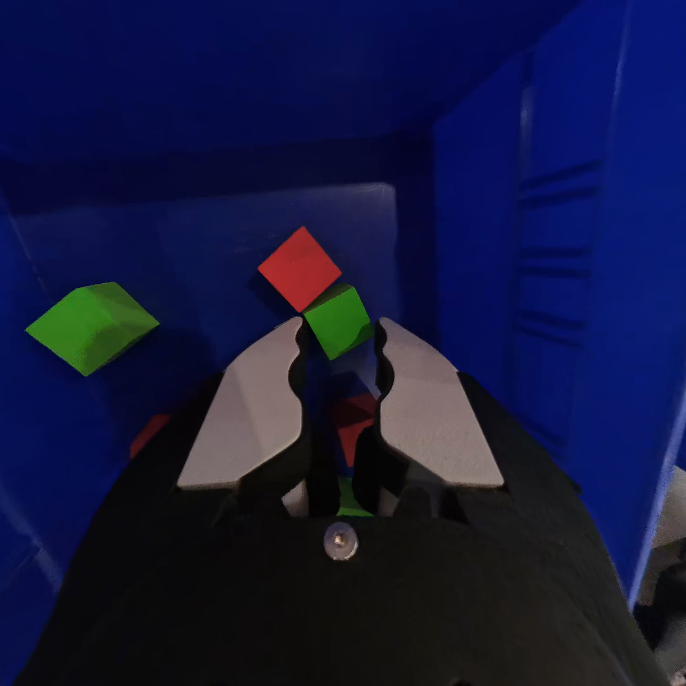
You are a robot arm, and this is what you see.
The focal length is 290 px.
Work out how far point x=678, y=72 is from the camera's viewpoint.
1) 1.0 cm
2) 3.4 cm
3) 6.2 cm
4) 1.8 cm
3) 6.2 cm
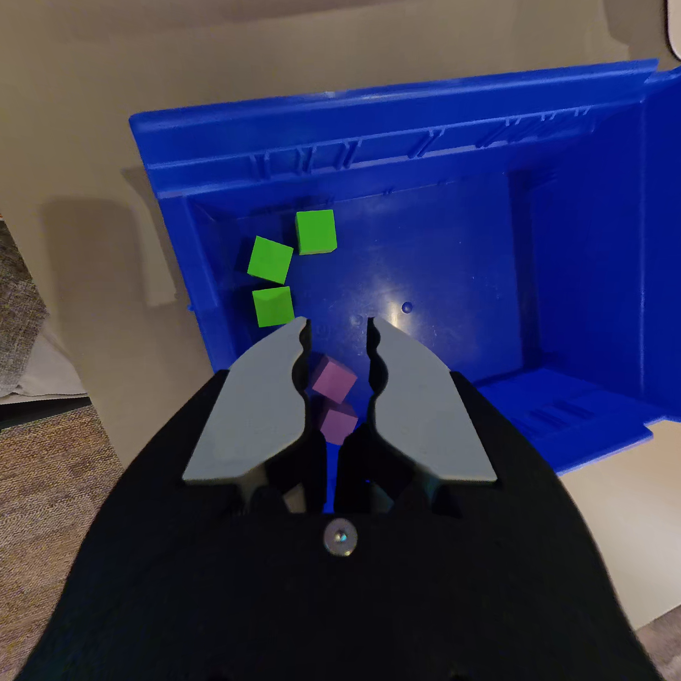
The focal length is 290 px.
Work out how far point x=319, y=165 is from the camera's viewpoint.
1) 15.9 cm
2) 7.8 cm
1) 15.9 cm
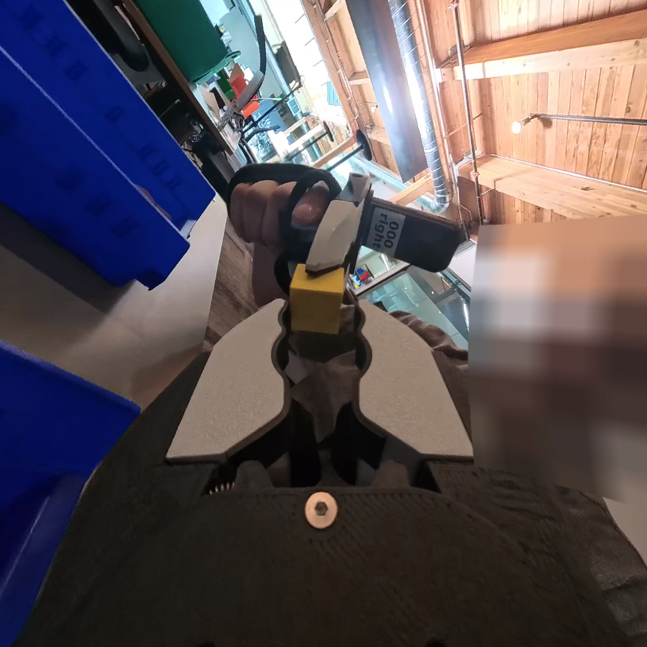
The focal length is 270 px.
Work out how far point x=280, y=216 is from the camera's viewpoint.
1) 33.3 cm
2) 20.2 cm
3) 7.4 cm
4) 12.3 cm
2) 20.2 cm
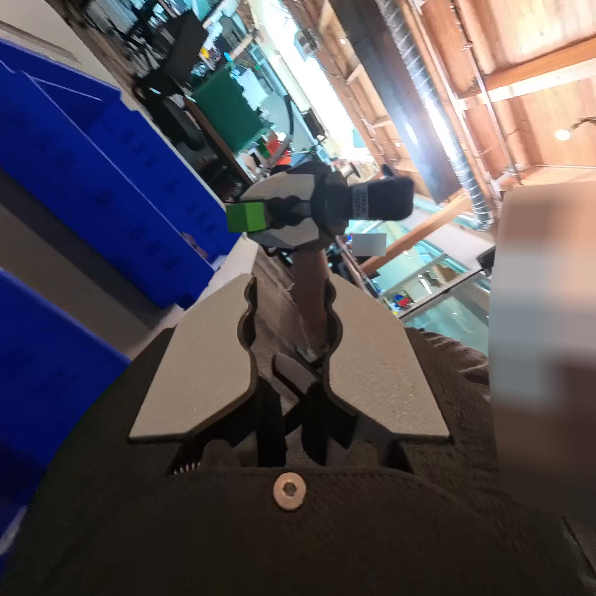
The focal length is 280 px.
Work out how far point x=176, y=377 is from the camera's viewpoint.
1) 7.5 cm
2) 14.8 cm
1) 7.5 cm
